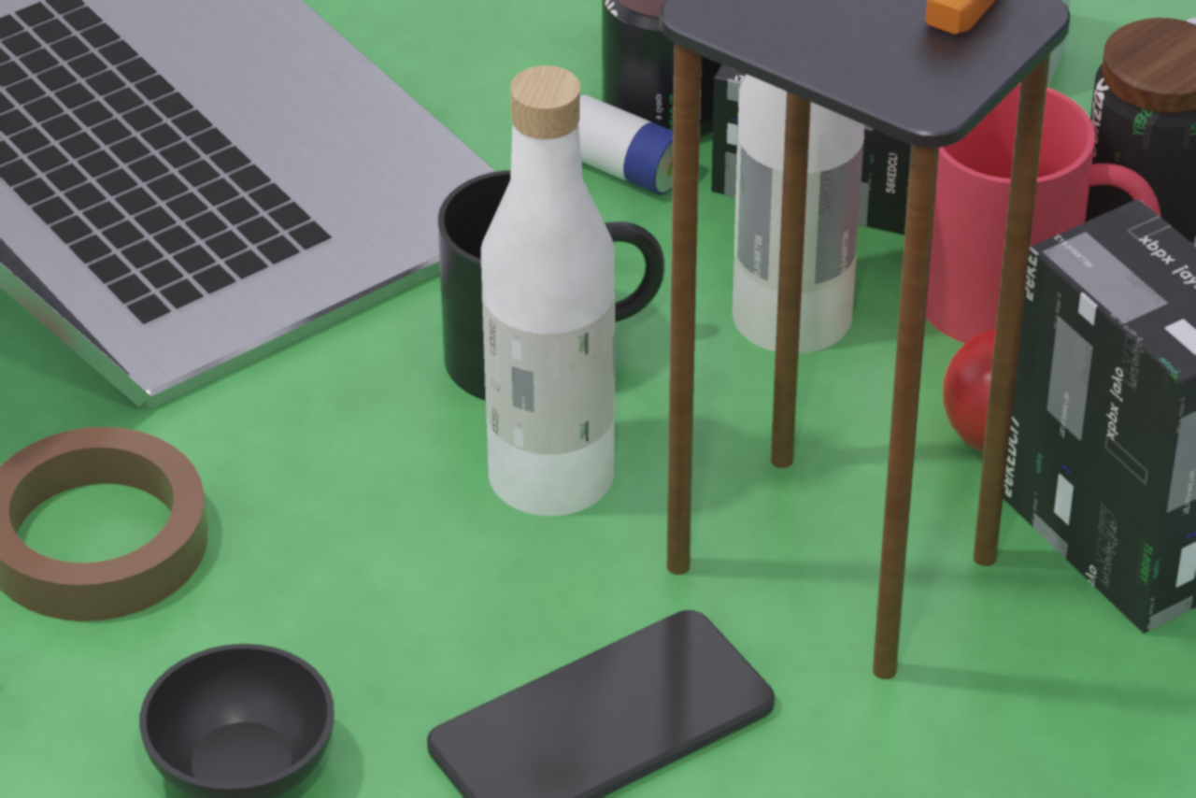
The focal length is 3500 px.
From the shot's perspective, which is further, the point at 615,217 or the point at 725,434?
the point at 615,217

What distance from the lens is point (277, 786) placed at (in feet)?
4.878

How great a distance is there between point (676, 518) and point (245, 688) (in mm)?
210

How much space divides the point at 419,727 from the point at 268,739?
67 millimetres

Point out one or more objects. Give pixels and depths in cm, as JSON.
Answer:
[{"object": "phone", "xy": [605, 716], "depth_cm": 154.2}]

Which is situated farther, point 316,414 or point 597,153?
point 597,153

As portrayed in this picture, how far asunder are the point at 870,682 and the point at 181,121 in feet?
1.699

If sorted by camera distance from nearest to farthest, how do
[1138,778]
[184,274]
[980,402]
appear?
[1138,778] < [980,402] < [184,274]

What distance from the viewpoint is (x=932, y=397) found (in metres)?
1.705

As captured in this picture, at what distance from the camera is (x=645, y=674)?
156.1cm

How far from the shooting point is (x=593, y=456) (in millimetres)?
1631

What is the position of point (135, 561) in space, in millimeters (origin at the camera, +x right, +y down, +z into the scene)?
(-210, 74, 1591)

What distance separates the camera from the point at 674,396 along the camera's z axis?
5.061ft

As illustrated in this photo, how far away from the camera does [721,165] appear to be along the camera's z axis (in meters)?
1.806

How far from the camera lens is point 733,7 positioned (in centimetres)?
141.0

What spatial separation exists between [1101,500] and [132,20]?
25.15 inches

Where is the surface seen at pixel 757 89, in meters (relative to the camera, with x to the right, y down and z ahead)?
(0.075, -0.145, 1.639)

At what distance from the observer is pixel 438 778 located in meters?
1.527
